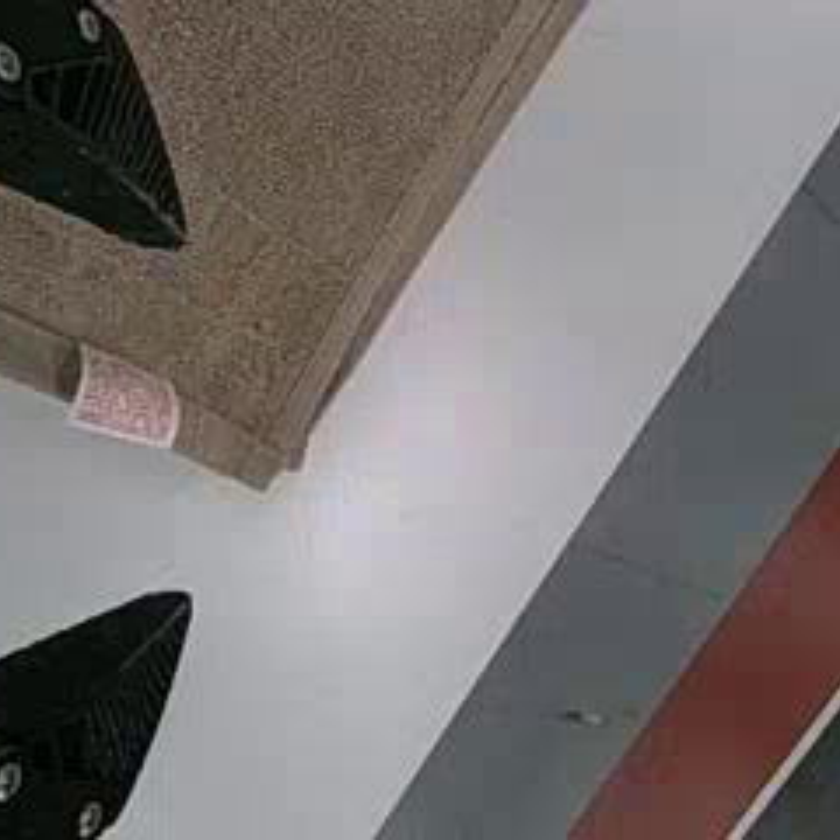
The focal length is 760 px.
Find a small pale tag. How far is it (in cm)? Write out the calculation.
Pixel: (127, 404)
Edge pixels: (79, 387), (178, 411)
Apparent size = √((178 − 79)² + (411 − 387)²) = 102 px
Actual size ≈ 2.5 cm
Distance = focal length × actual size / apparent size = 760 × 2.5 / 102 = 18.6 cm
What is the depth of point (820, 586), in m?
2.13
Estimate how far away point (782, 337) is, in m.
1.59
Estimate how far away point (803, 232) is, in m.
1.49
